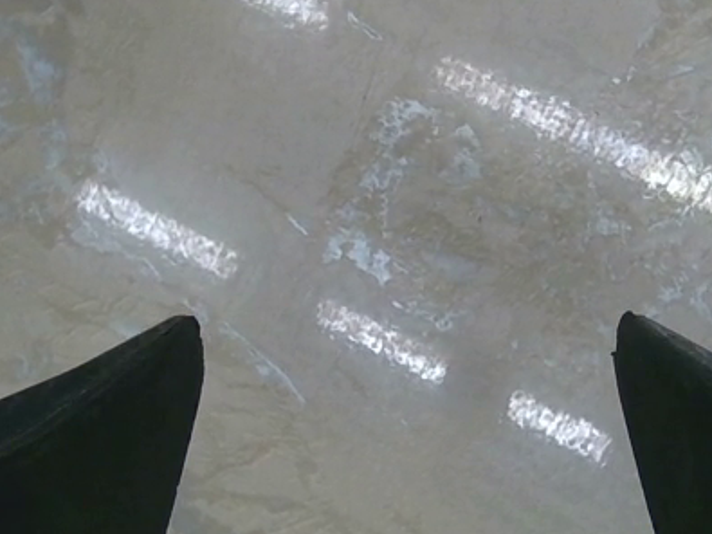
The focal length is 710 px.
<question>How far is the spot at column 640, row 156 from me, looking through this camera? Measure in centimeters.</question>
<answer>26.7 centimeters.</answer>
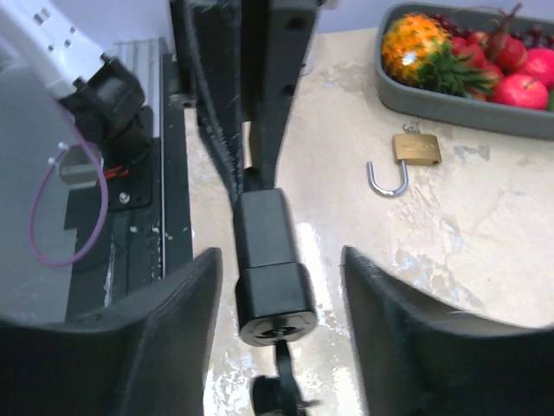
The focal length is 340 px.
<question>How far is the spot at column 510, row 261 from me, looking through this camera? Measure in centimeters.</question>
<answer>43.1 centimeters.</answer>
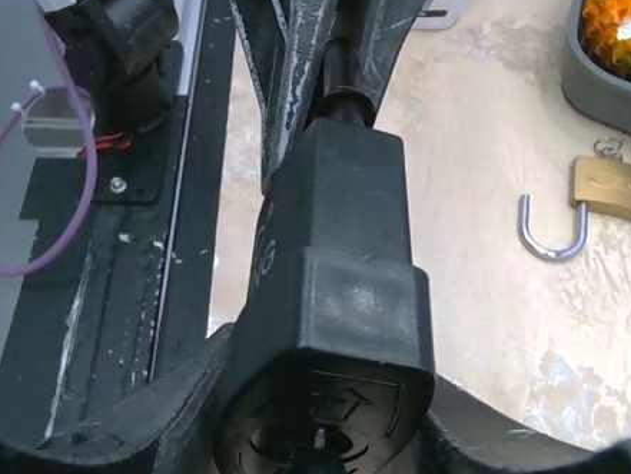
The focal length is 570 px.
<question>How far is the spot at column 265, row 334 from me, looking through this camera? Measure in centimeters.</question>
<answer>7.9 centimeters.</answer>
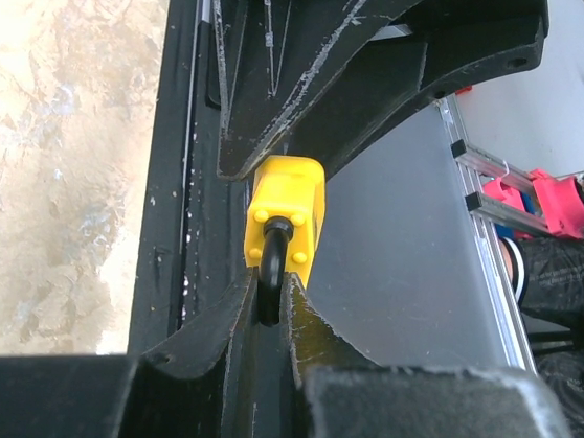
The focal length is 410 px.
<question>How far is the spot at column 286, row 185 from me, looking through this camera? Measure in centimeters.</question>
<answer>15.2 centimeters.</answer>
